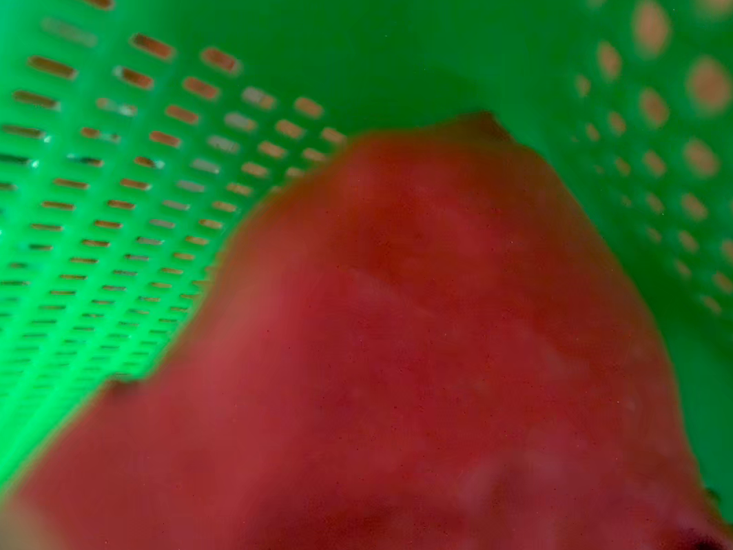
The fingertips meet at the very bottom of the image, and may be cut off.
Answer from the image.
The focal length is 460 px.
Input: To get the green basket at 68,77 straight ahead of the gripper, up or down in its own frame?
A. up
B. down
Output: A
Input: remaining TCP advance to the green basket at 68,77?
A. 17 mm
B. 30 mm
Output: B
